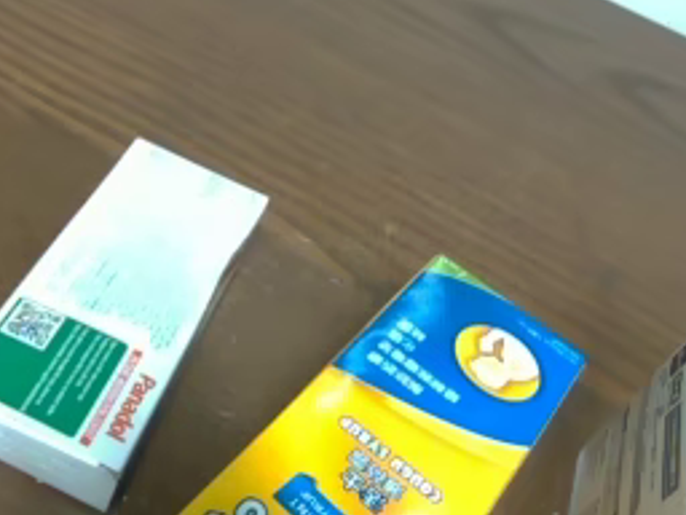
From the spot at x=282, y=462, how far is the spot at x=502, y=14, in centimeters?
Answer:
37.3cm.
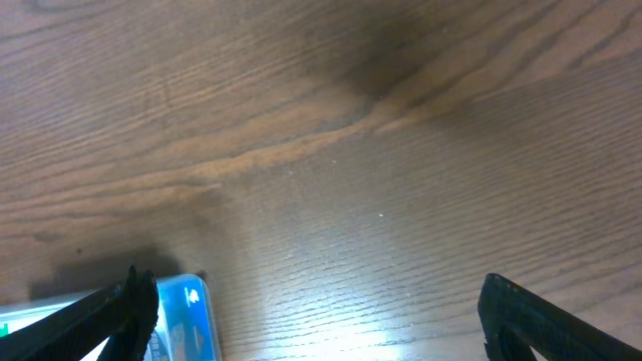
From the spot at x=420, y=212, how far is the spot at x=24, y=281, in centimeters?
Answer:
38.6cm.
